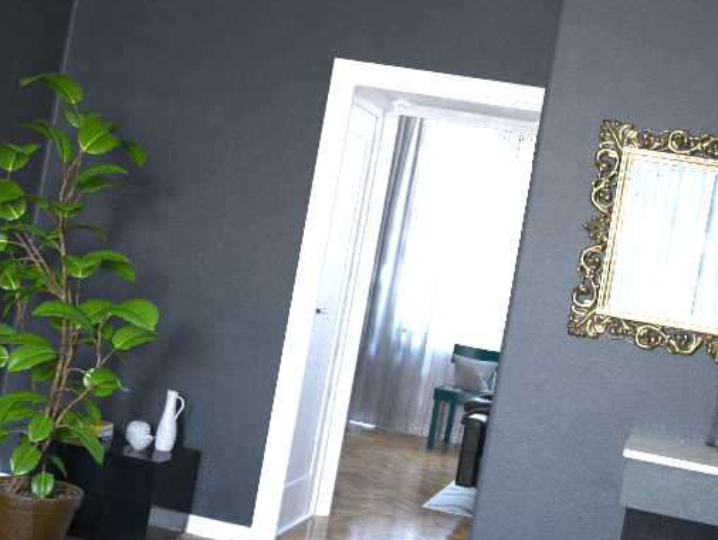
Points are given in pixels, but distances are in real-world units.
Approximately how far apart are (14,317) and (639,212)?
325 centimetres

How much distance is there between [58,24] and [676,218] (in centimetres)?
326

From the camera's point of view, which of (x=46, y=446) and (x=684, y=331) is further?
(x=46, y=446)

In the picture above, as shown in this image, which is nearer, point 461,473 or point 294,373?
point 294,373

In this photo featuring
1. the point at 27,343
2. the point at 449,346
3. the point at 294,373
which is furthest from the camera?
the point at 449,346

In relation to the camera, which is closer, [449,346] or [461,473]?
[461,473]

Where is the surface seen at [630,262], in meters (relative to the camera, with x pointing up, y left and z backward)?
(0.03, -0.95, -4.36)

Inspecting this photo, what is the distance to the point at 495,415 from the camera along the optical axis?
4487mm

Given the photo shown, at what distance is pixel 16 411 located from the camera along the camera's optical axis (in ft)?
16.0

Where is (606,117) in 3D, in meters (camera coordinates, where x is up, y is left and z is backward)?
(0.54, -0.88, -4.42)

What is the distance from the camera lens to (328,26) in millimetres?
5869

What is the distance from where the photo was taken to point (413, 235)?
10.4 m

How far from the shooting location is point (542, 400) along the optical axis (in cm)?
445

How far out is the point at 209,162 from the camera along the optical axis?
6000 mm

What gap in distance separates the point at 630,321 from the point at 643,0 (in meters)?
1.14

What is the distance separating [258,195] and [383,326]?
4.62 m

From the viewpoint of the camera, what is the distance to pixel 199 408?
19.6 ft

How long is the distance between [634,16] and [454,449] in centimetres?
595

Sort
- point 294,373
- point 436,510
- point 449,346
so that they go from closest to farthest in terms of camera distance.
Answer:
point 294,373 < point 436,510 < point 449,346

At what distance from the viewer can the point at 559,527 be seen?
442cm

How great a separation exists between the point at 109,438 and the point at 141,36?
1903 millimetres

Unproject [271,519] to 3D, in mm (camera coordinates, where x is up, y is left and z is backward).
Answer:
(-1136, 394, -5855)

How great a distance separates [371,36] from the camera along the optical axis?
5.82 metres
